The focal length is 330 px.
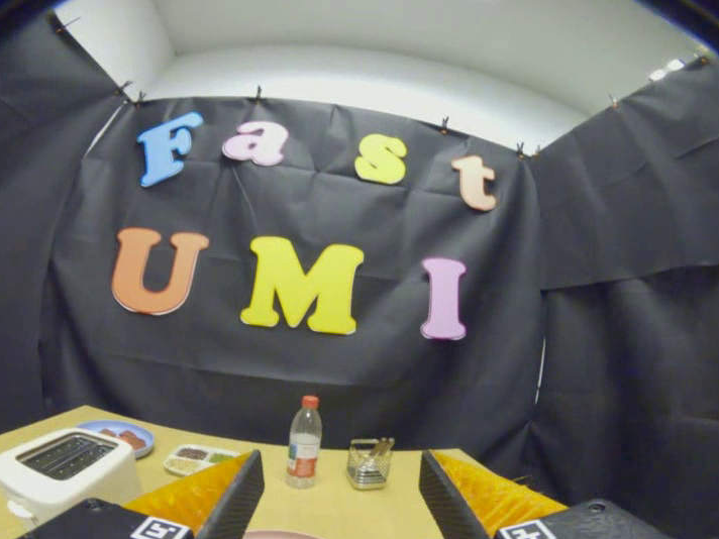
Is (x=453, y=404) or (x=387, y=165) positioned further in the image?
(x=387, y=165)

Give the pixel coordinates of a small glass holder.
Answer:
[369,462]

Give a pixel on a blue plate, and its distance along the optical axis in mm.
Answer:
[143, 444], 478 mm

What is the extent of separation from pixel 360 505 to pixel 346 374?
49.4cm

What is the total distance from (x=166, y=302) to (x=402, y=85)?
6.221 feet

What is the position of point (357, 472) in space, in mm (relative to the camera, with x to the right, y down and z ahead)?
(-2, 467, 534)

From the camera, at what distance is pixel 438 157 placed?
48.75 inches

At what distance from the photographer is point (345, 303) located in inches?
39.13

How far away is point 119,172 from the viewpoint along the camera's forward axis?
92.0 centimetres

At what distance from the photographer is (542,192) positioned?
1224 millimetres

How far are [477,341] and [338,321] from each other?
48.0 cm

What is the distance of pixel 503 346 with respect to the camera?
1.026 meters

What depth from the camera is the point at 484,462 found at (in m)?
0.890

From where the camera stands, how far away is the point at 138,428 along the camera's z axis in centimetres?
53.9

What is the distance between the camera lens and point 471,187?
47.81 inches

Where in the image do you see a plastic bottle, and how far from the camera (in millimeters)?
[303, 443], 513 millimeters

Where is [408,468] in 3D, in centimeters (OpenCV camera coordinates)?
(12.4, 55.0, 64.3)

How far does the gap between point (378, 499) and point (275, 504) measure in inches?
8.09

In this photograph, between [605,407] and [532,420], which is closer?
[605,407]

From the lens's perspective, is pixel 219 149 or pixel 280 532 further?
pixel 219 149

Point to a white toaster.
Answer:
(65,467)
